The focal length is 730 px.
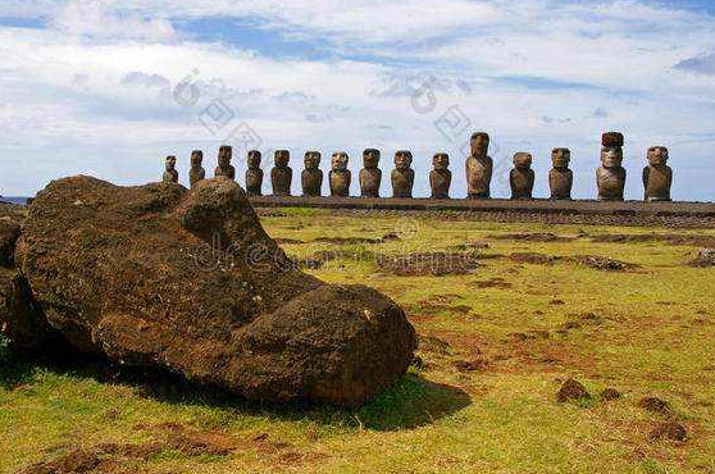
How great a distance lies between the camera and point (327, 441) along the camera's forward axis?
5.75 meters

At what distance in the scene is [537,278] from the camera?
1429 cm

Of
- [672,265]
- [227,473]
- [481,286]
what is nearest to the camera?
[227,473]

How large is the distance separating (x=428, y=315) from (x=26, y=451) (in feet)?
21.5

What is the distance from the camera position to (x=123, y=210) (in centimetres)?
720

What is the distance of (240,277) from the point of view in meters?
6.74

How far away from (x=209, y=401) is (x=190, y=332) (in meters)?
0.64

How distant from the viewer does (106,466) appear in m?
5.12

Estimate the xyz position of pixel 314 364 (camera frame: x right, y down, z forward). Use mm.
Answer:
(-353, 1048, 5951)

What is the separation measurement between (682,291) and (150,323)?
9910 mm

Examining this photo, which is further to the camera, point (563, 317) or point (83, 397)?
point (563, 317)

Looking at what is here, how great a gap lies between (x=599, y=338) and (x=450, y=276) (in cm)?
527

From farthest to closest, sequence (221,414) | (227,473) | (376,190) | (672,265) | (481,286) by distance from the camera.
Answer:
(376,190), (672,265), (481,286), (221,414), (227,473)

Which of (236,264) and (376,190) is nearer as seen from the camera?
(236,264)

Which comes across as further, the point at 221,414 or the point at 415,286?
the point at 415,286

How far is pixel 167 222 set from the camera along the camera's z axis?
7.18 m

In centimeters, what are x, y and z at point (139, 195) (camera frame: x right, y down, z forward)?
(-225, -43, 743)

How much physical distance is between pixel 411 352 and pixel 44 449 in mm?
3322

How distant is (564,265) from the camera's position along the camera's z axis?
16.0 meters

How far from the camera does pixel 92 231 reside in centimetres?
698

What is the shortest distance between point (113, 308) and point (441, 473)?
11.0ft

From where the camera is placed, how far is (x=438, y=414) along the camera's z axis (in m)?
6.45

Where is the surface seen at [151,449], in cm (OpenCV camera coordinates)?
(-156, 160, 545)
